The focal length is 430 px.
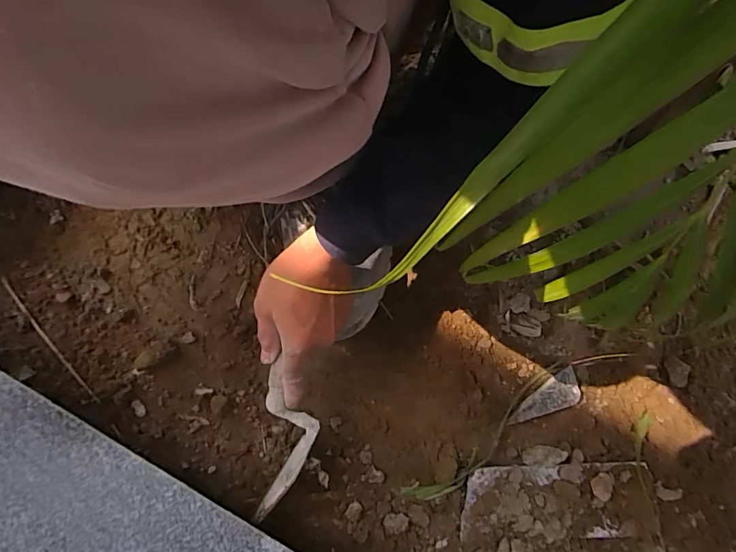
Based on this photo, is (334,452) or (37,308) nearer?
(334,452)

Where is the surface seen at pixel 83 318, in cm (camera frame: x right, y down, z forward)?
(-33.0, 4.9, 55.0)

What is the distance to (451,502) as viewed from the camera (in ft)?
1.570

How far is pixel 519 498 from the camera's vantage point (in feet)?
1.466

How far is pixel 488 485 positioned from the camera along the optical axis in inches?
18.35

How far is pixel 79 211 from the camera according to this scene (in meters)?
0.589

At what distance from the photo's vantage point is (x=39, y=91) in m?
0.083

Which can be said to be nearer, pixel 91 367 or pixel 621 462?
pixel 621 462

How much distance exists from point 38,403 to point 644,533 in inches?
23.58

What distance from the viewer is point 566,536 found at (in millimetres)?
434

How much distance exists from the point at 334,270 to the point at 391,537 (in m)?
0.301

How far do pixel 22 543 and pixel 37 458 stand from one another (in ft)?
0.209

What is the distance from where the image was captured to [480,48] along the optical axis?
223 mm

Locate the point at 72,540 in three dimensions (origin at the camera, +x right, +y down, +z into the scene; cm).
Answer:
(-23.8, 21.5, 38.1)

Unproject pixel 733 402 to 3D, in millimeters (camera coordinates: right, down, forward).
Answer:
(431, 148, 467)

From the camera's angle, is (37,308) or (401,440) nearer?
(401,440)

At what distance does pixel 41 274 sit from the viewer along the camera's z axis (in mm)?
568

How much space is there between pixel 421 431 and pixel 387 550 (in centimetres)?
12.4

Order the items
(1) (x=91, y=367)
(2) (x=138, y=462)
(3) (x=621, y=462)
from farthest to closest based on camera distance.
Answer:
1. (1) (x=91, y=367)
2. (3) (x=621, y=462)
3. (2) (x=138, y=462)

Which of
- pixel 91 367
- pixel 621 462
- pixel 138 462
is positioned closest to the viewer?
pixel 138 462

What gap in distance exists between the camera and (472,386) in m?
0.505

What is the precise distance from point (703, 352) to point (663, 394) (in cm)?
7.8

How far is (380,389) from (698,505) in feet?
1.217
